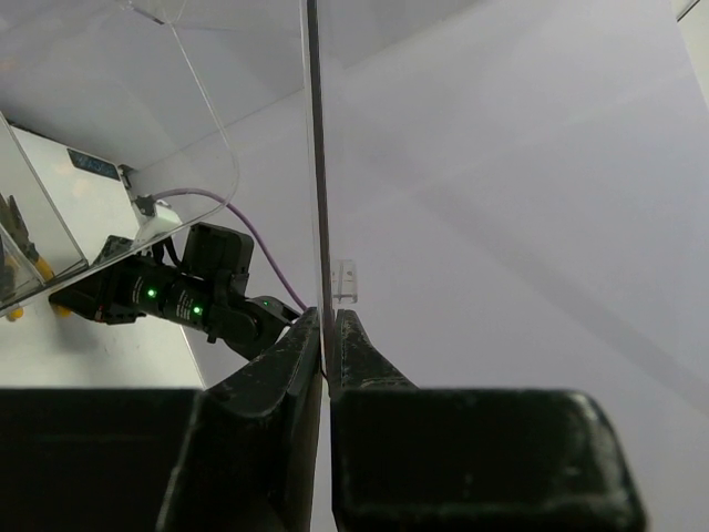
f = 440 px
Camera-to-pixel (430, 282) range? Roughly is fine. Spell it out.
Seventy-six centimetres
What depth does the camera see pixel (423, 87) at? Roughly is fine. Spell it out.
Seventy-six centimetres
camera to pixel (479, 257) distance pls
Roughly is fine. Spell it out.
Seventy-five centimetres
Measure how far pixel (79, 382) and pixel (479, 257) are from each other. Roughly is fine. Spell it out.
Sixty-one centimetres
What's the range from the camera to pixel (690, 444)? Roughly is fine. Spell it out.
Sixty-nine centimetres
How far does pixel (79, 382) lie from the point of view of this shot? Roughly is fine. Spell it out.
Fifty-one centimetres
